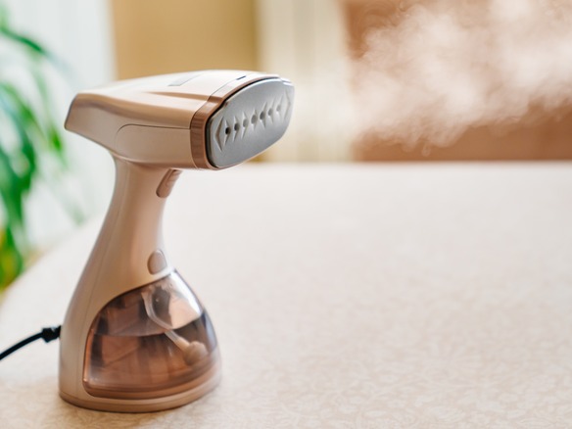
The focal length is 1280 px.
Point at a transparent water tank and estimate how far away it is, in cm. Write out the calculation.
Pixel: (150, 343)
Edges: (83, 376), (206, 315)
Span in the image = sqrt((206 - 83)^2 + (376 - 315)^2) = 137 px
Actual span: about 10.5 cm
Depth = focal length * actual span / span in the image = 1280 * 10.5 / 137 = 98.1 cm
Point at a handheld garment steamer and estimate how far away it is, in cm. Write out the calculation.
Pixel: (129, 256)
Edges: (112, 408), (197, 73)
Span in the image = sqrt((197 - 112)^2 + (408 - 73)^2) = 346 px
Actual span: about 26.4 cm
Depth = focal length * actual span / span in the image = 1280 * 26.4 / 346 = 97.7 cm
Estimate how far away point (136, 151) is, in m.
0.94
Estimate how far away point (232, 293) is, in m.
1.30
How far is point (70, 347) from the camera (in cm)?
99.6
